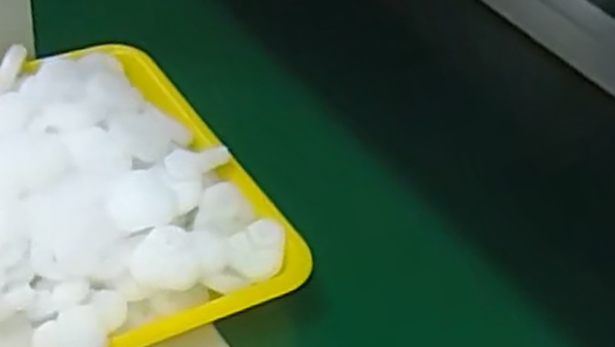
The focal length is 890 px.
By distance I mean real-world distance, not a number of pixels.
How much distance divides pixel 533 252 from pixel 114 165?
487 mm

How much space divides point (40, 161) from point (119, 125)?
5.7 cm

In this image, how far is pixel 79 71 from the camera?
0.546 metres

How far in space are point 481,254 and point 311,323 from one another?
0.634 feet

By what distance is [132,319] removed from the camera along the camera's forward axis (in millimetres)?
455

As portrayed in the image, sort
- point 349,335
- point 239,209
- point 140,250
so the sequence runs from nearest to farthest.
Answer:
point 140,250 → point 239,209 → point 349,335

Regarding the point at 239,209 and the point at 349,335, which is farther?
the point at 349,335

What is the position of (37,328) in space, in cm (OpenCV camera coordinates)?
(-13.5, 7.7, 43.1)

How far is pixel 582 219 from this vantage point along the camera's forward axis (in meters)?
0.832

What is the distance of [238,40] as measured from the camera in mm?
1039

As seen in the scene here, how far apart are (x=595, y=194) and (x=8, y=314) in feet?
1.908

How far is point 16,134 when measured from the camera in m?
0.483

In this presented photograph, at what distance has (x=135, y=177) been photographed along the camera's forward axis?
48.2 cm

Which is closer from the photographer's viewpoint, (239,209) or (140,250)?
(140,250)

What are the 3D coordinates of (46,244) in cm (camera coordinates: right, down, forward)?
(-13.5, 3.7, 44.7)

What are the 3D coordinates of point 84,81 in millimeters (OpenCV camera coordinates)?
(-137, -56, 539)

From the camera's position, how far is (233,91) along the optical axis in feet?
3.661

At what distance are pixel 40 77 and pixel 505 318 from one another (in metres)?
0.517

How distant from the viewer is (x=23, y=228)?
0.447 meters

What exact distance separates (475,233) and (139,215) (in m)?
0.489

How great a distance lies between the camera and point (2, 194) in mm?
452

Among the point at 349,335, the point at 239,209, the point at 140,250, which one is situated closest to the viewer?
the point at 140,250
